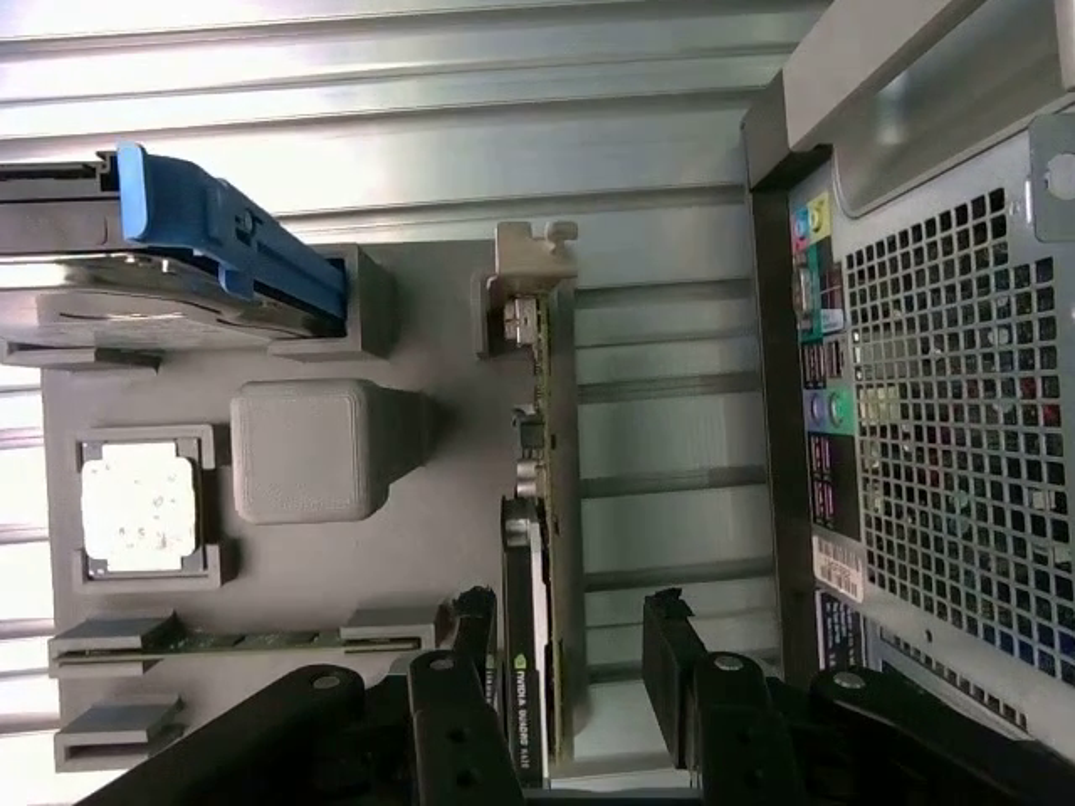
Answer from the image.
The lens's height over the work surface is 27.8 centimeters.
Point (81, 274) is 15.2 centimeters above the work surface.
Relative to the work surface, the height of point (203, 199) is 15.4 centimeters.
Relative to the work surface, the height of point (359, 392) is 14.6 centimeters.
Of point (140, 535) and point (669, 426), point (669, 426) is lower.
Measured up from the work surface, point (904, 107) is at 8.9 centimeters.
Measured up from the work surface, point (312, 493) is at 14.8 centimeters.
